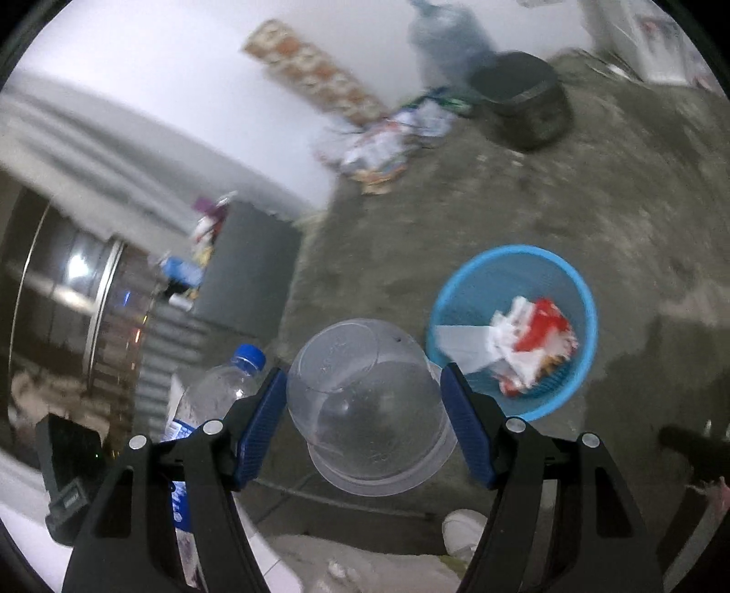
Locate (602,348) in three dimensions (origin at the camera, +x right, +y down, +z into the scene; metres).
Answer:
(0.447, 0.086, 0.380)

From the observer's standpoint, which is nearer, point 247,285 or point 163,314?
point 247,285

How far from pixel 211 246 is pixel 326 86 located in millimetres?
850

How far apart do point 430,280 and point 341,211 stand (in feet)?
2.041

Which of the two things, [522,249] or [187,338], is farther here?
[187,338]

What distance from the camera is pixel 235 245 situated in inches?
42.80

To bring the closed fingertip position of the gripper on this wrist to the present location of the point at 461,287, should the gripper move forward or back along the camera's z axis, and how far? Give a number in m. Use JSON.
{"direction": "forward", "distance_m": 0.295}

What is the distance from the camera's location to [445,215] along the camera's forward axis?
759 millimetres

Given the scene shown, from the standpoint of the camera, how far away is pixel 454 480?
0.509 metres

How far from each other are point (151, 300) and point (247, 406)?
2526mm

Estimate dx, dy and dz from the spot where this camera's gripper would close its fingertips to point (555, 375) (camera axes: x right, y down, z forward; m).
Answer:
(0.305, 0.081, 0.234)

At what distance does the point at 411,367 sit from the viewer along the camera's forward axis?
11.4cm

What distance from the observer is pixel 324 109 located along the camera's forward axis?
1142mm

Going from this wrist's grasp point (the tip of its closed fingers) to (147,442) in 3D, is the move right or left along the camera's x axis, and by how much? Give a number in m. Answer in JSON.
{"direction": "left", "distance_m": 0.066}

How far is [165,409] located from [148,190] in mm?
1950

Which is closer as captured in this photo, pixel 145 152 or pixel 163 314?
pixel 145 152

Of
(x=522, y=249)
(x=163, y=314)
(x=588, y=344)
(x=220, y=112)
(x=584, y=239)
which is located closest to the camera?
(x=588, y=344)

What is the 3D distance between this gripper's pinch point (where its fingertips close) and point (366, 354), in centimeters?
2.0

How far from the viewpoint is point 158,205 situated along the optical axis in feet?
3.516

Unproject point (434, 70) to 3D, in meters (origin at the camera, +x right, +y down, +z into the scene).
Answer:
(0.302, -0.986, 0.868)

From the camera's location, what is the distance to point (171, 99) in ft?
2.397

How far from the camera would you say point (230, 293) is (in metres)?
1.065

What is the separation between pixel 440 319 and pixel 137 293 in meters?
2.448

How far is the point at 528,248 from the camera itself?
349 millimetres

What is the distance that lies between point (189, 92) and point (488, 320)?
137.8 cm

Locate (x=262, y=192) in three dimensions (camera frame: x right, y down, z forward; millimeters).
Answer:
(-479, -520, 1201)

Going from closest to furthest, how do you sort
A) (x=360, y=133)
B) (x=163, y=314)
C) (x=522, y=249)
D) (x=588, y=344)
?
(x=588, y=344) → (x=522, y=249) → (x=360, y=133) → (x=163, y=314)
